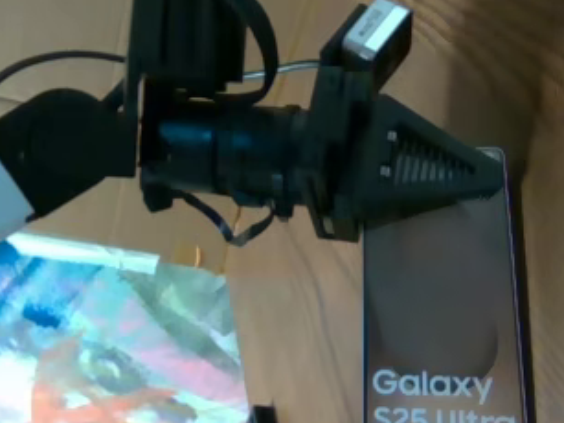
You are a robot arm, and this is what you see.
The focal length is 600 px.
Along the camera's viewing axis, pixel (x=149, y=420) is 113.1 centimeters out.
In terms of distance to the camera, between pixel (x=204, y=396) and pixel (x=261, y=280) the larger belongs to pixel (x=204, y=396).
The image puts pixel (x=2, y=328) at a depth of 97.0 centimeters.
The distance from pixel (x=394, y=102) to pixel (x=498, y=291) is 11.2 centimeters.
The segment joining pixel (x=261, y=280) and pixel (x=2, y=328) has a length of 51.0 centimeters.
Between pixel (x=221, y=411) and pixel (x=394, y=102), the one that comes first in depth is pixel (x=394, y=102).
